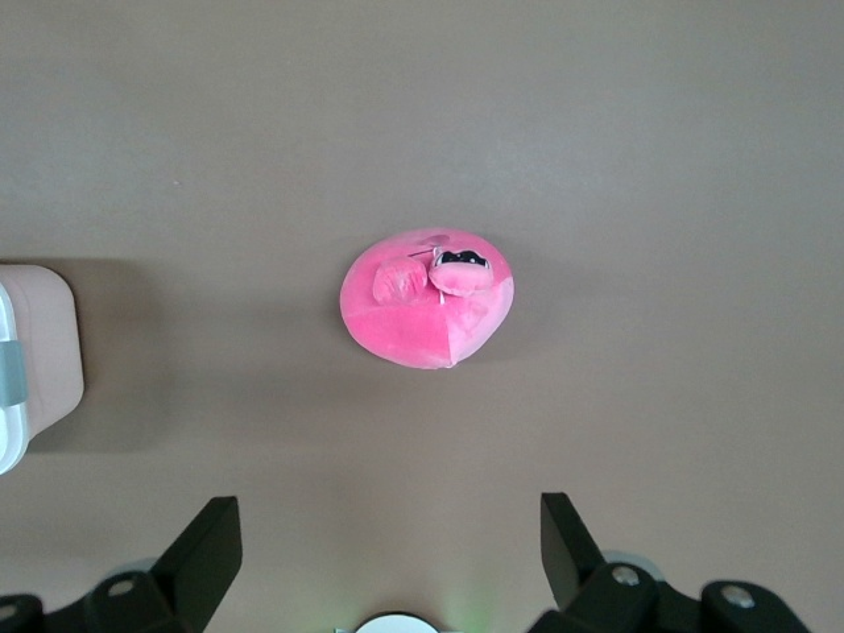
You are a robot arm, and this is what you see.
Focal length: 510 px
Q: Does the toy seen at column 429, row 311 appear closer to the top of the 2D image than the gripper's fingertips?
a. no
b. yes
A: b
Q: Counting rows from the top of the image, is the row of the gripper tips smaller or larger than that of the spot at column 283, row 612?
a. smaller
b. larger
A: a
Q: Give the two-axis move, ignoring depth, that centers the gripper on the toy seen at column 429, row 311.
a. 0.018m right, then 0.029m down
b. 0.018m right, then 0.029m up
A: b
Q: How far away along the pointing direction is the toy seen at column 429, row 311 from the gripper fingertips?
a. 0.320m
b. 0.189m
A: a
